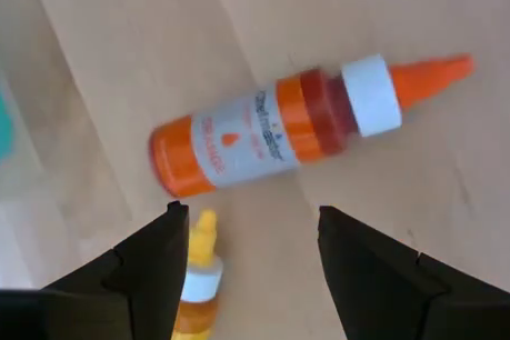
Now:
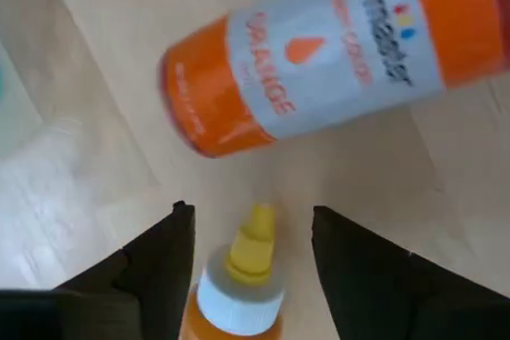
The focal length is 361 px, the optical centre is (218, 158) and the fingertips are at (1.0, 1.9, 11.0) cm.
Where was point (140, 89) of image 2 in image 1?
[126, 151]
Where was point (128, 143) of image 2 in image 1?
[112, 189]
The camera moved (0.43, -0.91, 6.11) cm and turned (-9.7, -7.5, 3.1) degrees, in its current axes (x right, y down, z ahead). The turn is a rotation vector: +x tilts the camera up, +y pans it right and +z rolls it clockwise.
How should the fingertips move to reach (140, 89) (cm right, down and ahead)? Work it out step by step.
Match in image 1: (126, 151)
Lens distortion: small
Corrected for the turn = (126, 151) rotated by (9.7, 7.5, -3.1) degrees = (172, 94)
Disparity in x = 172 − 140 = 32 px
Pixels from centre = 172 − 218 = -46 px
Depth = (focal length × move right − pixels from centre × move ahead) ÷ disparity = (361 × 0.43 − (-46) × 6.11) ÷ 32 = (155.23 − (-281.06)) ÷ 32 = 436.29 ÷ 32 = 13.6 cm
Right of the camera = (x − centre x) × depth ÷ focal length = (140 − 218) × 13.6 ÷ 361 = -2.9 cm
Down from the camera = (y − centre y) × depth ÷ focal length = (89 − 158) × 13.6 ÷ 361 = -2.6 cm
From the fingertips = (right, down, depth) − fingertips = (-2.9, -2.6, 13.6) − (1.0, 1.9, 11.0) = (-3.9, -4.5, 2.6) cm
Between the fingers? no
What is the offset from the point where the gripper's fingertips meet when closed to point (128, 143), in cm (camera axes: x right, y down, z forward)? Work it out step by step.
Match in image 1: (112, 189)
Lens distortion: small
Corrected for the turn = (112, 189) rotated by (9.7, 7.5, -3.1) degrees = (162, 132)
Disparity in x = 162 − 128 = 34 px
Pixels from centre = 162 − 218 = -56 px
Depth = (focal length × move right − pixels from centre × move ahead) ÷ disparity = (361 × 0.43 − (-56) × 6.11) ÷ 34 = (155.23 − (-342.16)) ÷ 34 = 497.39 ÷ 34 = 14.6 cm
Right of the camera = (x − centre x) × depth ÷ focal length = (128 − 218) × 14.6 ÷ 361 = -3.6 cm
Down from the camera = (y − centre y) × depth ÷ focal length = (143 − 158) × 14.6 ÷ 361 = -0.6 cm
From the fingertips = (right, down, depth) − fingertips = (-3.6, -0.6, 14.6) − (1.0, 1.9, 11.0) = (-4.6, -2.5, 3.6) cm
Between the fingers? no
